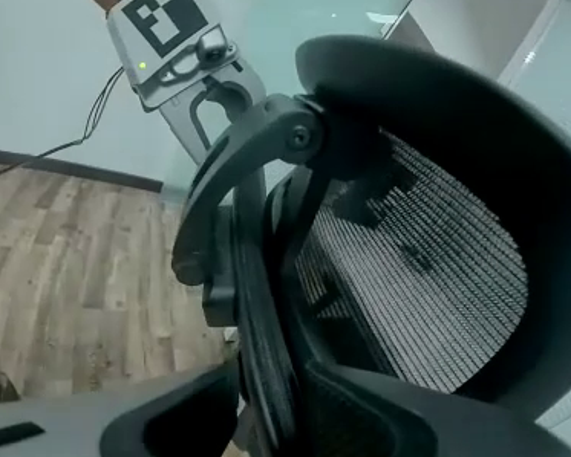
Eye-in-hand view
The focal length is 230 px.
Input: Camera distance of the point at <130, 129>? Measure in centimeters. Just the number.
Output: 125.3
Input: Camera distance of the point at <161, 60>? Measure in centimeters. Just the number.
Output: 15.8
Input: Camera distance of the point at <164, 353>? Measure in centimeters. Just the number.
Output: 80.4
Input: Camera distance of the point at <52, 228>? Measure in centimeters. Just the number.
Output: 86.8
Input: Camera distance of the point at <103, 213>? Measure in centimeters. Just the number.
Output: 113.6
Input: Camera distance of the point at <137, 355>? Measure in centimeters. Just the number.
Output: 73.0
